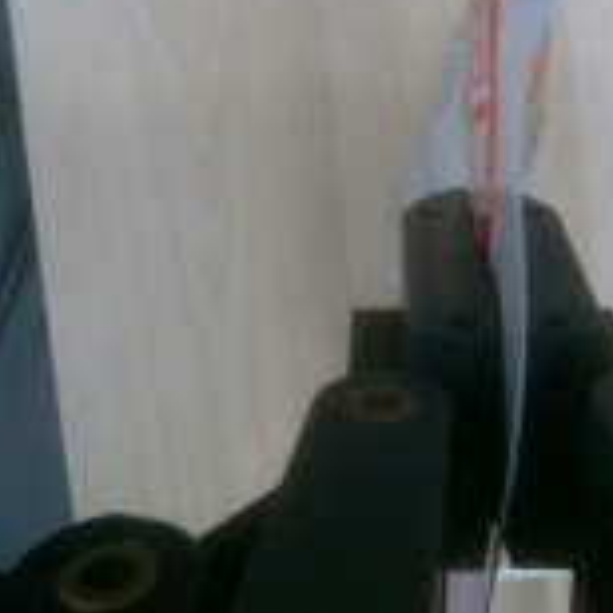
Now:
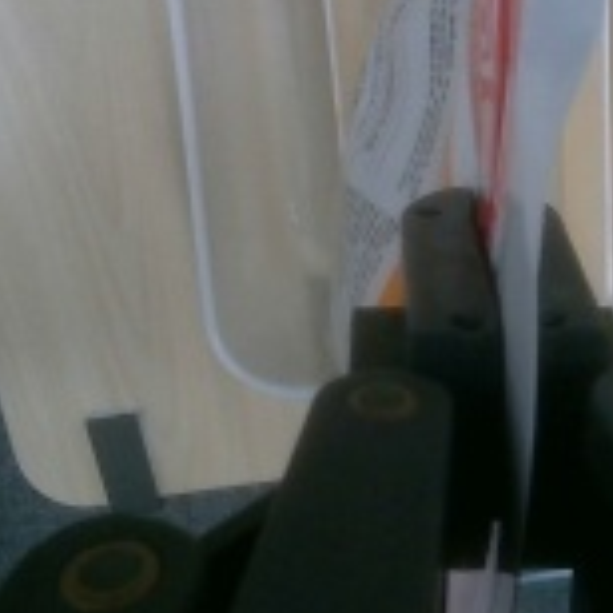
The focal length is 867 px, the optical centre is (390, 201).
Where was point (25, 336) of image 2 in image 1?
out of view
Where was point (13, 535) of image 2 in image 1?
out of view
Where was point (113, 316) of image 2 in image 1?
out of view
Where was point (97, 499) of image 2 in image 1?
out of view
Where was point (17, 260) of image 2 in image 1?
out of view
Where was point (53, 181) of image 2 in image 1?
out of view
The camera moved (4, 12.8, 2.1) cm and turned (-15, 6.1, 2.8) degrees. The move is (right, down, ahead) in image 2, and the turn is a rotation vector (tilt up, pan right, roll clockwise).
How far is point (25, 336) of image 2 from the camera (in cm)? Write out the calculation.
In image 1: out of view, so can't triangulate
Depth ≈ 33.2 cm
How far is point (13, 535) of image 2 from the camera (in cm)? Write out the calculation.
In image 1: out of view, so can't triangulate
Depth ≈ 105.2 cm
